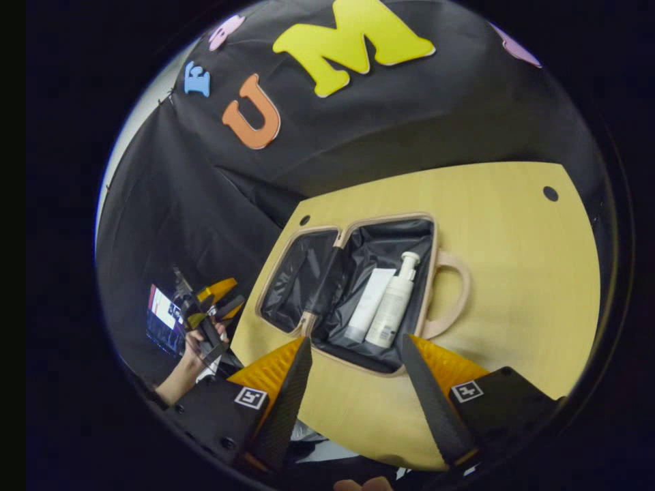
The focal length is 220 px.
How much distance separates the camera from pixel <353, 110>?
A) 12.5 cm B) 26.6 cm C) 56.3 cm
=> C) 56.3 cm
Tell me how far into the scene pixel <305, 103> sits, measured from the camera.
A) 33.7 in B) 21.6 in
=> B) 21.6 in
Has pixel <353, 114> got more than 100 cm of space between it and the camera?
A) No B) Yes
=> A) No
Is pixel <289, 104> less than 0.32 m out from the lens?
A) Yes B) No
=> B) No
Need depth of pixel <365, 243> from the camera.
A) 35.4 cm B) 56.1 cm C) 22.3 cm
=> B) 56.1 cm
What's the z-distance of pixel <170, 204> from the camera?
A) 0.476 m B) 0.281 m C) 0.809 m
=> C) 0.809 m
